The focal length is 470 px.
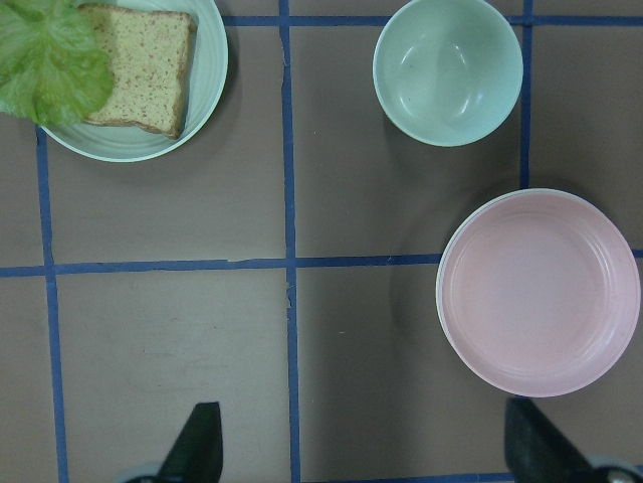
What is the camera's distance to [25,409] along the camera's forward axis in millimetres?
478

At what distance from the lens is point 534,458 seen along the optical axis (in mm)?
125

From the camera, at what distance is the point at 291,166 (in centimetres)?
47.1

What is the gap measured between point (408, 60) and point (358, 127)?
0.079 m

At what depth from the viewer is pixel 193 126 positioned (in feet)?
1.472

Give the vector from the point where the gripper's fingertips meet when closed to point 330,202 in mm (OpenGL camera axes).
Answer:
(-6, 99, -315)

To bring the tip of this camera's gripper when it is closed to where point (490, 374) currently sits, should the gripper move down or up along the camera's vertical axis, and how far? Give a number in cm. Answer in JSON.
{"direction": "down", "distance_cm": 7.6}

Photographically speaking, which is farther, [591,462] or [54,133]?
[591,462]

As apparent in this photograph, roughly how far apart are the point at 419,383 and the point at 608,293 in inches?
8.51

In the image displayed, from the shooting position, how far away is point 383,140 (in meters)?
0.473

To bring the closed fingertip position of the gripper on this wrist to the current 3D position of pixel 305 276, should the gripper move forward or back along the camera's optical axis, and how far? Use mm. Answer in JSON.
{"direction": "forward", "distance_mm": 320}

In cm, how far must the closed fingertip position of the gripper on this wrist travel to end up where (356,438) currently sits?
36.8

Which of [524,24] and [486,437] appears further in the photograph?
[486,437]

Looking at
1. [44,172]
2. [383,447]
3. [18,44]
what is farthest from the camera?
[383,447]

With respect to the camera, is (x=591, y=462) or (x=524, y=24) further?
(x=591, y=462)

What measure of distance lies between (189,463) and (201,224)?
376 mm

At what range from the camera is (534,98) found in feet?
1.561

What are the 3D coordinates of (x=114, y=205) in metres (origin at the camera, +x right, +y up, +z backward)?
(-0.210, 0.038, -0.466)

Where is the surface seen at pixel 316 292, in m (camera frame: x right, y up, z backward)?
(-0.007, -0.051, -0.482)

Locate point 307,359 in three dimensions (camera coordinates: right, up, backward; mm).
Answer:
(-17, -121, -487)

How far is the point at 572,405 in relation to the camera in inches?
19.82

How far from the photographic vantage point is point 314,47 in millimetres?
463

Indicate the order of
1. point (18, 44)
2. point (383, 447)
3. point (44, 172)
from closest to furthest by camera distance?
point (18, 44) < point (44, 172) < point (383, 447)

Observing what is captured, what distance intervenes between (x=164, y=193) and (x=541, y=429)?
0.419 m

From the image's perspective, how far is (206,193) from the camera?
0.469 m

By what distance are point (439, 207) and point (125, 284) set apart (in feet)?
1.084

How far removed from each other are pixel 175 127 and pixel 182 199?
7.2 cm
